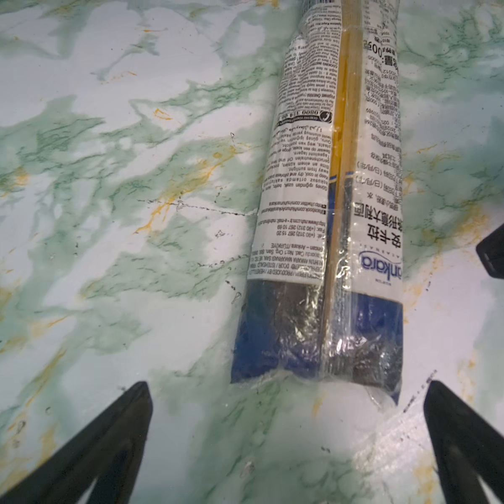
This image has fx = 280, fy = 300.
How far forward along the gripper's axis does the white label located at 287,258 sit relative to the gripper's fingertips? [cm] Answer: about 5.2 cm
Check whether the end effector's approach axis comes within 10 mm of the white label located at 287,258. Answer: no
